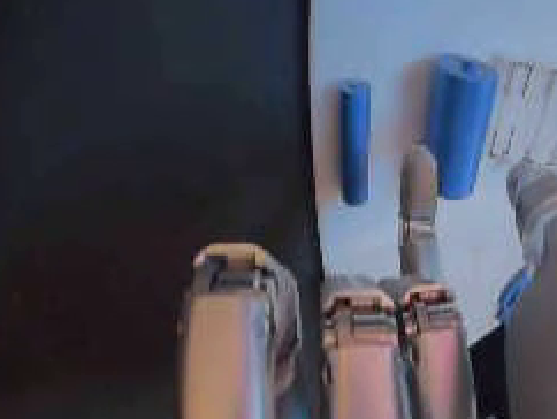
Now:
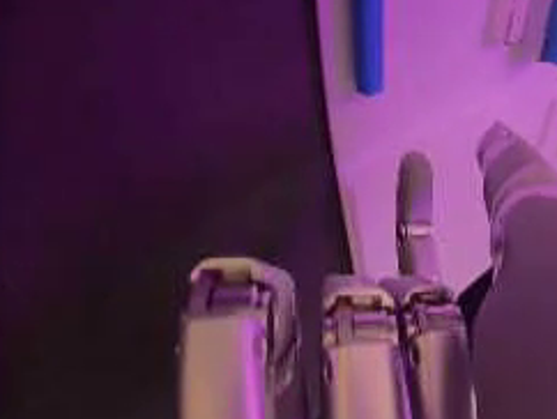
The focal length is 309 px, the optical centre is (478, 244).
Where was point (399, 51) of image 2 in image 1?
[385, 164]
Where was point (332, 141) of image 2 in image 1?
[319, 239]
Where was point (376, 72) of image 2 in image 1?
[362, 186]
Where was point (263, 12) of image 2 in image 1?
[261, 126]
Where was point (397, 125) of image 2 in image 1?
[381, 227]
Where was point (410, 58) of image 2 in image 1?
[396, 170]
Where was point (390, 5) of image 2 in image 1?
[378, 124]
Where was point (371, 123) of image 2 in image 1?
[357, 224]
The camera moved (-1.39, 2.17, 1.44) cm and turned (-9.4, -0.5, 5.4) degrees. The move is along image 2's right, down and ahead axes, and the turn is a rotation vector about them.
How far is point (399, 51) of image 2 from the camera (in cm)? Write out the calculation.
In image 1: (385, 164)
Lens distortion: too large to triangulate
Depth by eye ≈ 14.3 cm
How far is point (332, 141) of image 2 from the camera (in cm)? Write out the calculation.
In image 1: (319, 239)
Lens distortion: too large to triangulate
Depth by eye ≈ 14.3 cm
